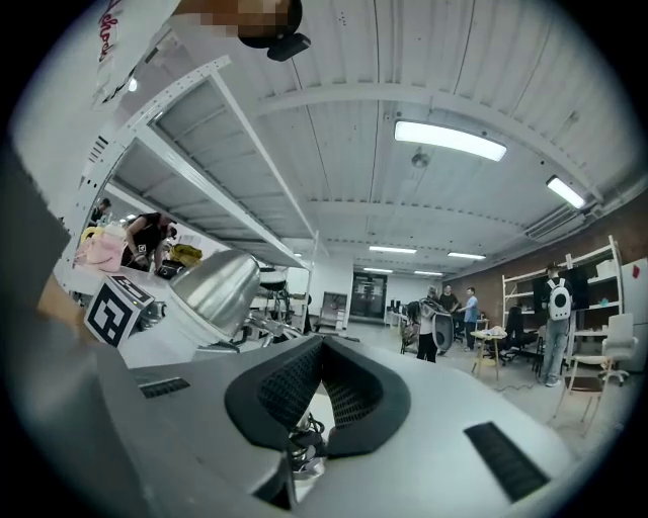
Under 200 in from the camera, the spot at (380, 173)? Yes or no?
yes
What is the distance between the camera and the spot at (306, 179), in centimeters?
Its depth is about 226.6 cm.
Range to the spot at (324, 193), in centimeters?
It's about 255.8 cm away.
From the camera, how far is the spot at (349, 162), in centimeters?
Approximately 181.9 cm.
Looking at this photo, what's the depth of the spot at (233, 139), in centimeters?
It's roughly 62.6 cm from the lens.
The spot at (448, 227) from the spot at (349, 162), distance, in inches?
100.4 in
